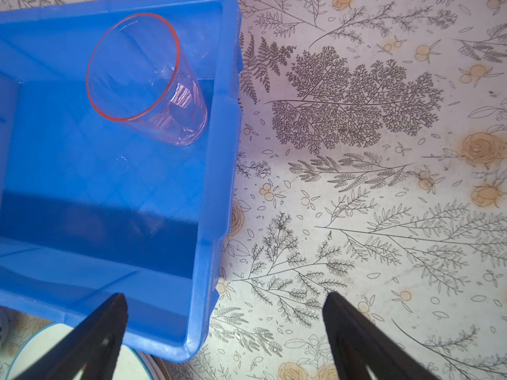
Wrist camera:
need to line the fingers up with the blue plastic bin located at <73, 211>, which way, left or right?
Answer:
Left.
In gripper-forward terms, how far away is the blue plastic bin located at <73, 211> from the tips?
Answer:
About 17.3 cm.
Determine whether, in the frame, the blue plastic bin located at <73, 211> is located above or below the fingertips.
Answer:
Above.
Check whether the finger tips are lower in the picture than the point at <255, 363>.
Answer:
No.
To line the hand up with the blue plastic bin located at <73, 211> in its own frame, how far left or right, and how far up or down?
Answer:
19.4 cm to the left and 6.6 cm down.
